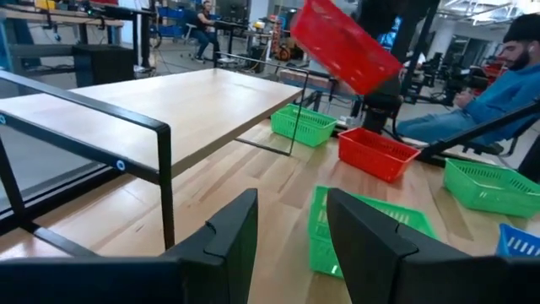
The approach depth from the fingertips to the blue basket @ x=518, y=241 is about 206 millimeters.
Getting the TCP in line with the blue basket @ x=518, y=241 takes 320 millimeters right and 179 millimeters down.
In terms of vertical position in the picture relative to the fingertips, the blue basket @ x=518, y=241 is further down.
